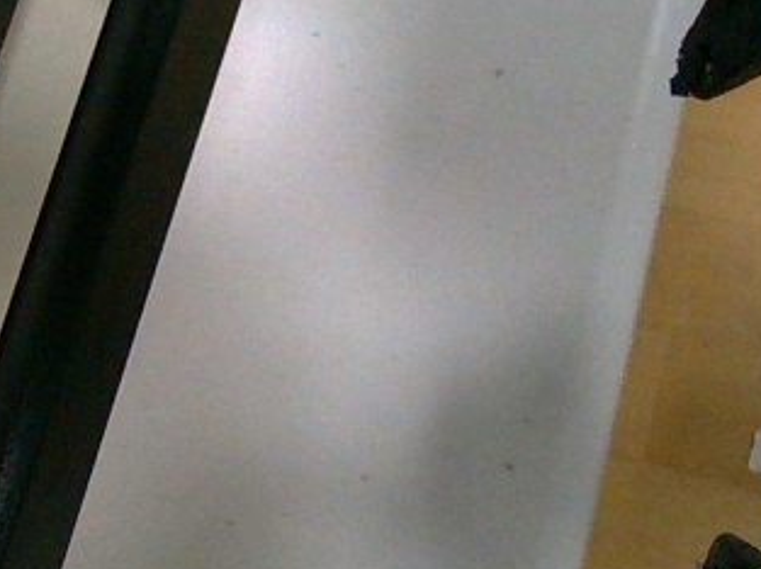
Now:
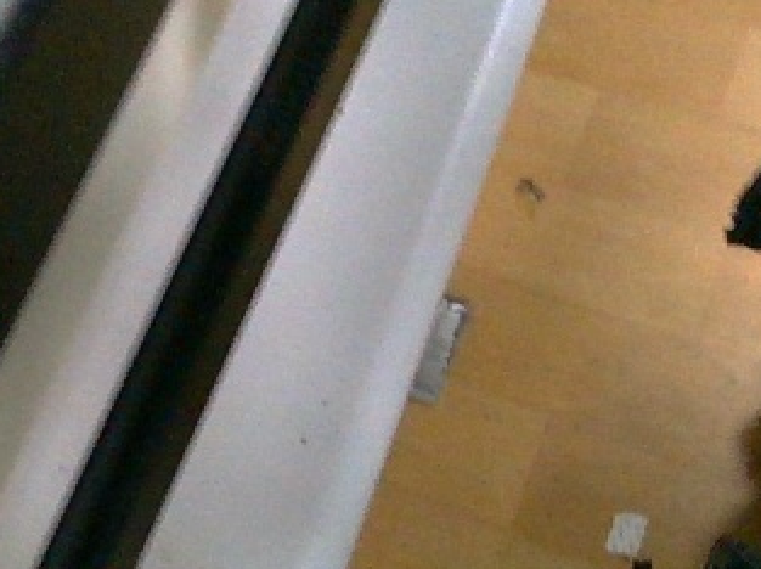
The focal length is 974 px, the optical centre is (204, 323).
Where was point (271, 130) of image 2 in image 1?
moved
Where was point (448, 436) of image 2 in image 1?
hidden
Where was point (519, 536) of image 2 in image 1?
[652, 464]
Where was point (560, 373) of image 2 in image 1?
[678, 288]
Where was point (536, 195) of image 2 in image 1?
hidden
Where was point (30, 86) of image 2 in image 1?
moved
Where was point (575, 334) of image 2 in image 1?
[690, 244]
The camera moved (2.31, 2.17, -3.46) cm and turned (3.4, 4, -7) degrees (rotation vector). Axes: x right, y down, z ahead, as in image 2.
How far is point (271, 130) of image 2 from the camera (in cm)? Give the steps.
Match in image 1: it moved, so can't triangulate
Depth ≈ 11.7 cm
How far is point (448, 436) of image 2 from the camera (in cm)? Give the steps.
Match in image 1: hidden, so can't triangulate
Depth ≈ 97.8 cm
